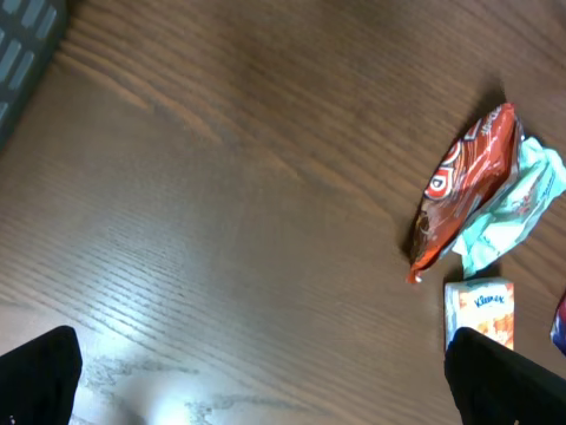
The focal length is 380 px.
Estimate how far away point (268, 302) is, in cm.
32.8
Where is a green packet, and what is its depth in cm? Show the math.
Pixel: (499, 226)
Edges: (466, 277), (554, 151)
Size in pixels = sqrt((554 - 466)^2 + (277 - 151)^2) = 154 px
True size: about 12.5 cm
Distance from the camera = focal length * true size / size in pixels = 380 * 12.5 / 154 = 30.8 cm
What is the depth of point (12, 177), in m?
0.29
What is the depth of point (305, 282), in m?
0.33
